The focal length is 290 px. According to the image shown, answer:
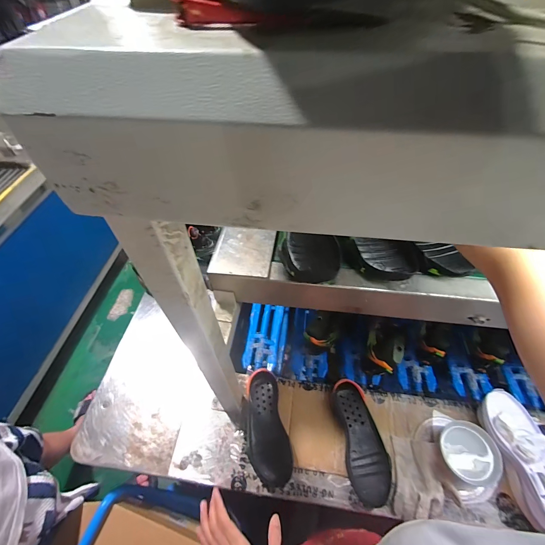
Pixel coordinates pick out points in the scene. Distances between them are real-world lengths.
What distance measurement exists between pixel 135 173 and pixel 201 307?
0.653ft

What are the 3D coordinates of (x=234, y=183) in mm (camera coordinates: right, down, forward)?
(-19, -45, 143)

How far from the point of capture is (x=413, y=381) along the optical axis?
0.742 metres

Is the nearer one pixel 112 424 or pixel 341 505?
pixel 341 505

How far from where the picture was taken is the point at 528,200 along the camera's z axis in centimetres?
13.0

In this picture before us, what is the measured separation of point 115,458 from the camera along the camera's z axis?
63.0 cm

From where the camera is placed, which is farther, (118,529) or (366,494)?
(118,529)

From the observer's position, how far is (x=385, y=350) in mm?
696

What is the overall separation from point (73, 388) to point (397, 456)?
167.1 cm

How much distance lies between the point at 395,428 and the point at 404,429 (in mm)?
19

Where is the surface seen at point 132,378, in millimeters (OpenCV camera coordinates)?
(-364, 275, 738)

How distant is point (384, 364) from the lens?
2.225 ft

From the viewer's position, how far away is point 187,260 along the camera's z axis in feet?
0.888

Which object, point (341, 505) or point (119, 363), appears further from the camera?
point (119, 363)

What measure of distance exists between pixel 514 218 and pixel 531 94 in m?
0.056

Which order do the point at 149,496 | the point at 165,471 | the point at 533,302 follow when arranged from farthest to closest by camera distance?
the point at 149,496, the point at 165,471, the point at 533,302

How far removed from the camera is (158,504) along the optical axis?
745 mm

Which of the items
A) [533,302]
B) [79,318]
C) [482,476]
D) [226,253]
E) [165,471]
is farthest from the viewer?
[79,318]

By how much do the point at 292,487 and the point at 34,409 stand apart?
4.750 ft

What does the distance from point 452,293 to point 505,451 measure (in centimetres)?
40.4

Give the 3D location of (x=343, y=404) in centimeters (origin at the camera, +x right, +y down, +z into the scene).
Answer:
(16.6, 30.7, 66.4)

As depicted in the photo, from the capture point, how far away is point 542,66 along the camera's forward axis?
0.343ft

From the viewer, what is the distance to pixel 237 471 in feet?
2.005
